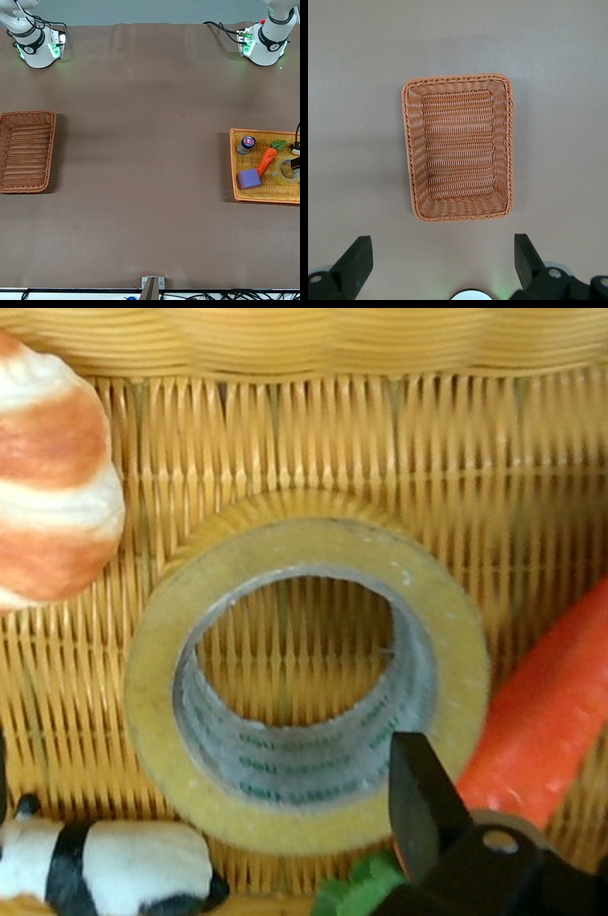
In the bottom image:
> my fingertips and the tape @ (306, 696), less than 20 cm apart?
yes
